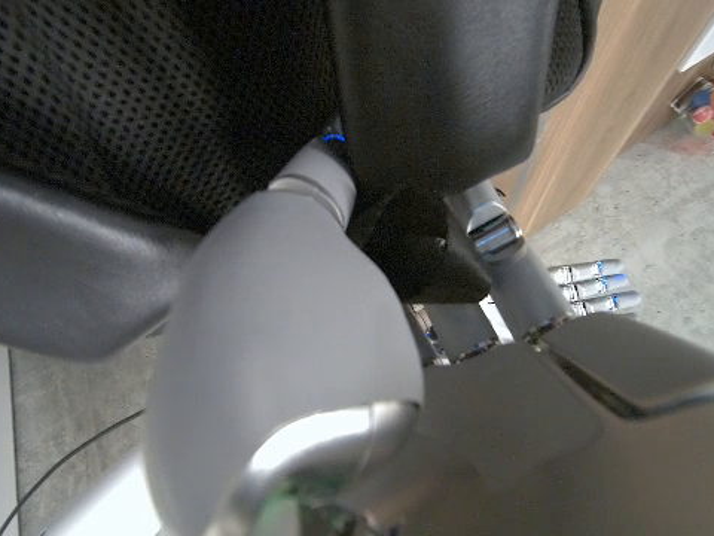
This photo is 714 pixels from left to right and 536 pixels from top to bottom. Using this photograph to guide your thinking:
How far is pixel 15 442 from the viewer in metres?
0.91

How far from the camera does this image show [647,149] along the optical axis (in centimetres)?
82.2

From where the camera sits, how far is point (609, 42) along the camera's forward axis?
367mm

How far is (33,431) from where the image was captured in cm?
91.5

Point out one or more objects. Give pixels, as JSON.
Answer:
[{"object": "black strap", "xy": [435, 75]}]

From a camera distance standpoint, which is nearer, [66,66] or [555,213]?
[66,66]

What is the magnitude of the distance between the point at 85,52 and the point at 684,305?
97.8cm

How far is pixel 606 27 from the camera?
1.132 feet

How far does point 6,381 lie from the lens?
960 millimetres

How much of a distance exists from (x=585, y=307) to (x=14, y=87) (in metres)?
0.43

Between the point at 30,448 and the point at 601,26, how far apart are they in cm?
143.8

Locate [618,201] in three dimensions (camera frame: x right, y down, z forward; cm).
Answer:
(63.0, -14.5, 79.4)

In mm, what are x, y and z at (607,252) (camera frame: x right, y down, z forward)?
(581, -32, 758)

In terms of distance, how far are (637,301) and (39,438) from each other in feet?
4.45

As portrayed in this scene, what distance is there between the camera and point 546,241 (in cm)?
80.1

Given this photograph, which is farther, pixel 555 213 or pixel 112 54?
pixel 555 213

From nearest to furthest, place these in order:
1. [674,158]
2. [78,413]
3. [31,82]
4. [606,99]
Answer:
[31,82] → [606,99] → [674,158] → [78,413]

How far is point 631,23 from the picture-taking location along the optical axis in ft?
1.19
